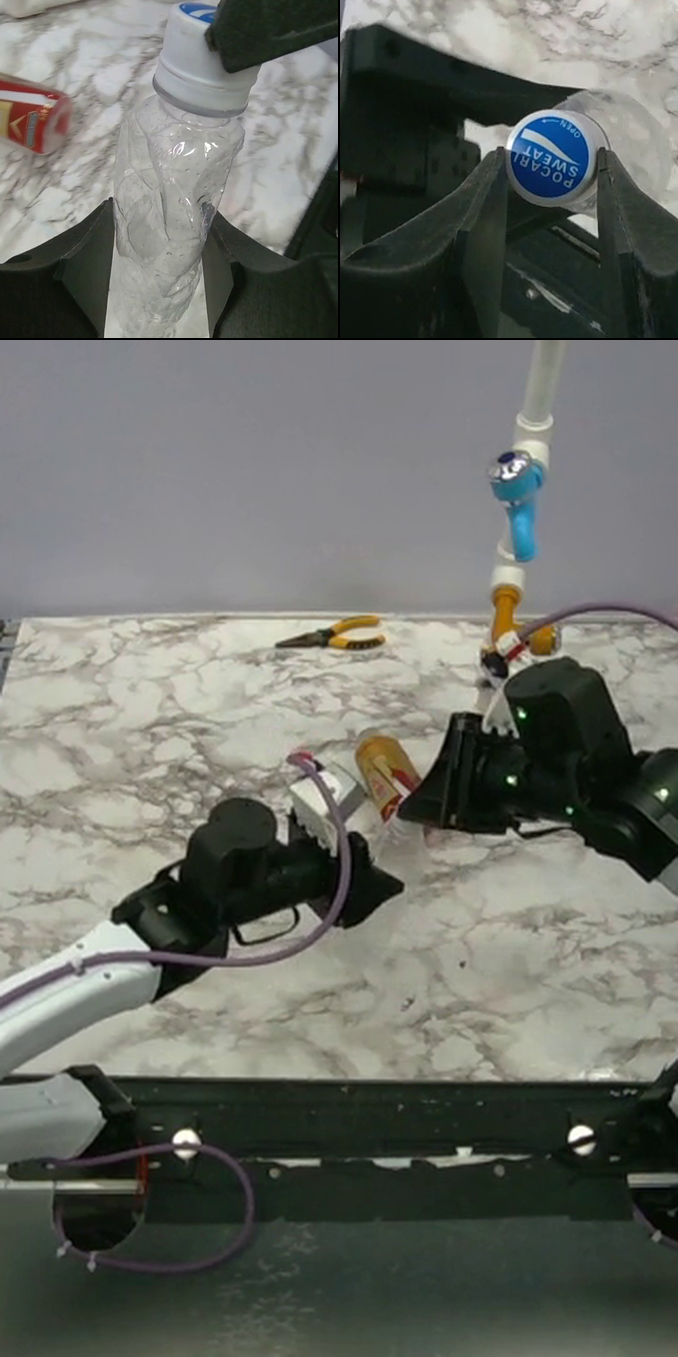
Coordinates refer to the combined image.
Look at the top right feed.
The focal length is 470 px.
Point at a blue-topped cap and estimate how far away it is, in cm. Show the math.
Pixel: (557, 157)
Endpoints: (539, 204), (567, 112)
Span in pixels = √((567 - 539)² + (204 - 112)²) = 96 px
True span ≈ 2.9 cm
Depth = focal length × true span / span in pixels = 470 × 2.9 / 96 = 14.2 cm
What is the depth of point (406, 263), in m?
0.068
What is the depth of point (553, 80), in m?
0.481
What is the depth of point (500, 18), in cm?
51.4
